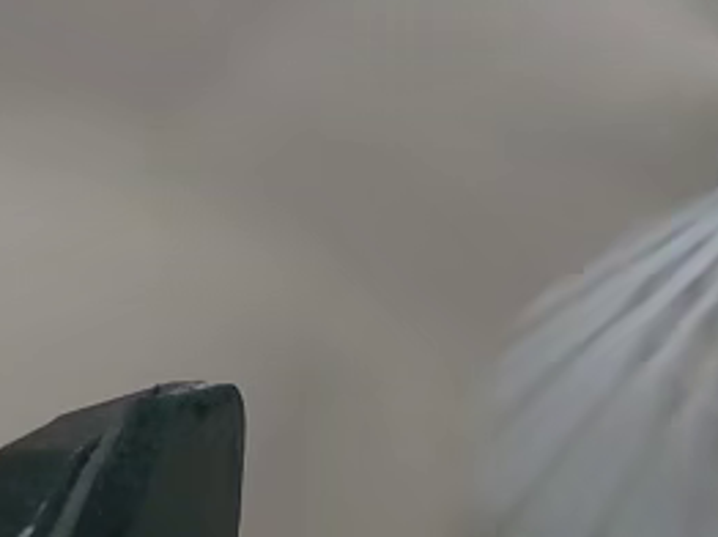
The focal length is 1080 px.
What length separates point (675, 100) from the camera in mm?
176

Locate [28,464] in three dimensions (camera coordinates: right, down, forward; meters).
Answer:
(-0.023, 0.014, 0.078)

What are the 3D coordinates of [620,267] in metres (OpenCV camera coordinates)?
(0.038, 0.000, 0.155)

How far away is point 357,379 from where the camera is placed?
0.151 m

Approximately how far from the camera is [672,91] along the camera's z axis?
0.177 m

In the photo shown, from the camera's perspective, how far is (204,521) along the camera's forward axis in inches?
3.53

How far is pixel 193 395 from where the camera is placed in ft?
0.301

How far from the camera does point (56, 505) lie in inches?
2.83

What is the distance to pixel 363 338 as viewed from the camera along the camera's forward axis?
156mm

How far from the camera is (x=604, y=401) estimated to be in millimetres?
140

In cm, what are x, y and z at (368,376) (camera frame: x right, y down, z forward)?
(0.2, 1.5, 15.1)

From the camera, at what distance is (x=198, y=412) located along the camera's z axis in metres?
0.091
